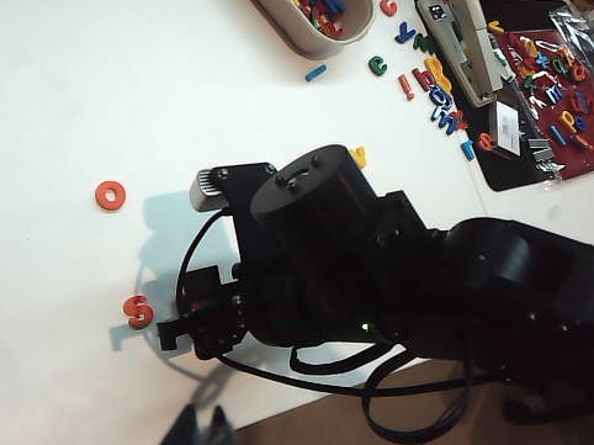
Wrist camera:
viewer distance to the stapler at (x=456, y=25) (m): 0.734
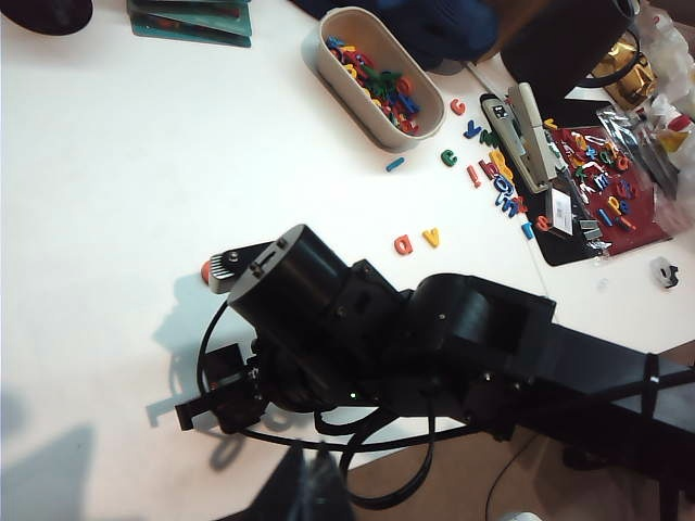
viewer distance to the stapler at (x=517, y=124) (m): 0.746
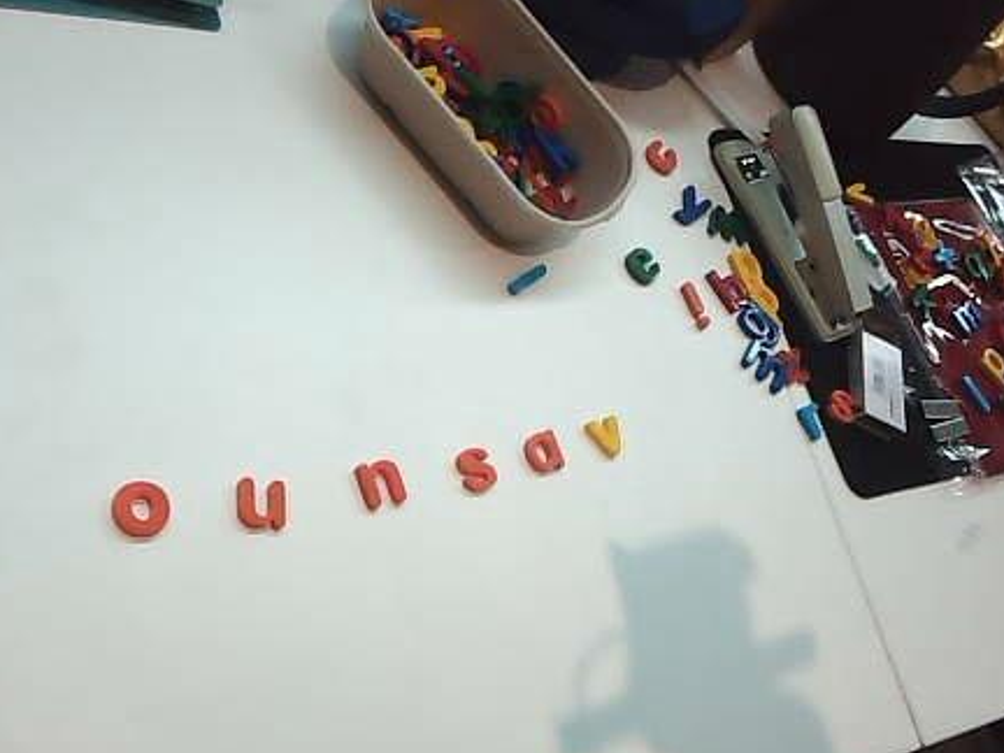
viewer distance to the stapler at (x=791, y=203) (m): 0.753
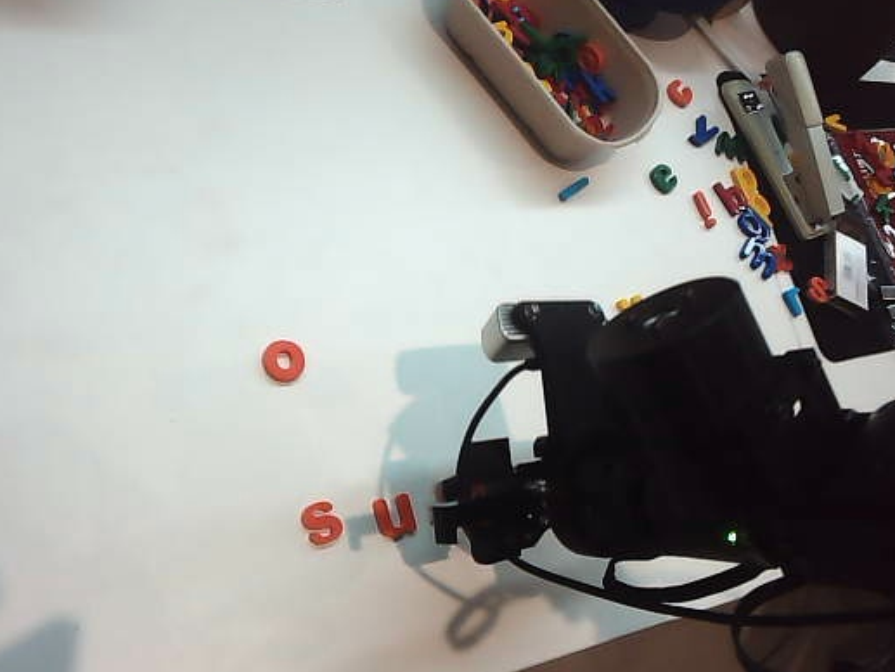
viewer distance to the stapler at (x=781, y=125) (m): 0.709
